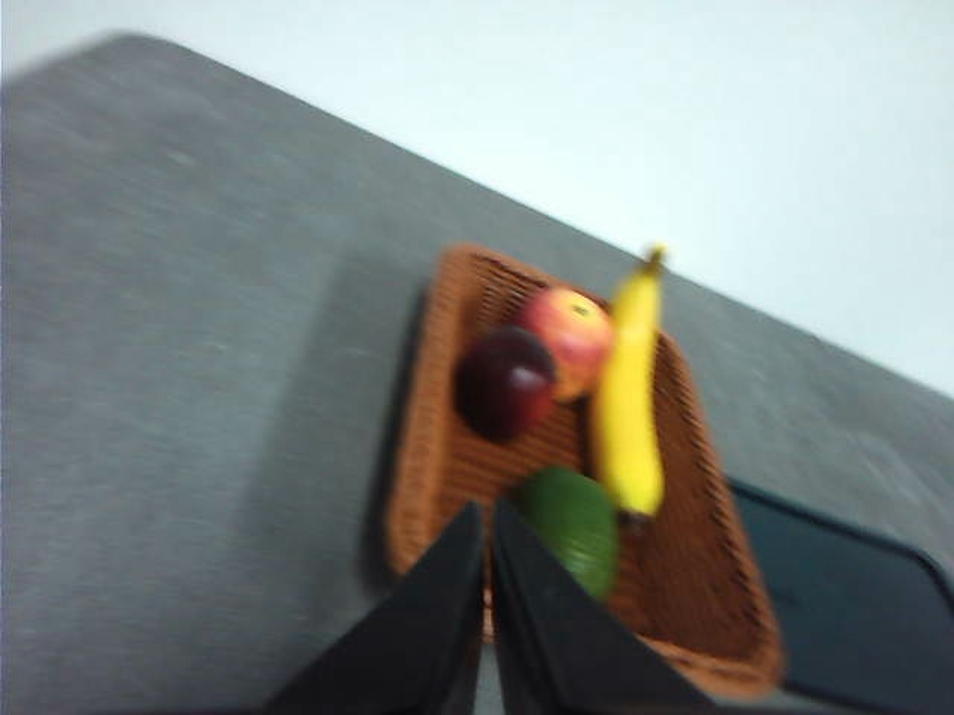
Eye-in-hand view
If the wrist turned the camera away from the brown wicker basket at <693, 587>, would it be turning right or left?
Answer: Left
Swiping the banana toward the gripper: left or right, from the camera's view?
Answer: Left
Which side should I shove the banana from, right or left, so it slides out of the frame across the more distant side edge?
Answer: Right
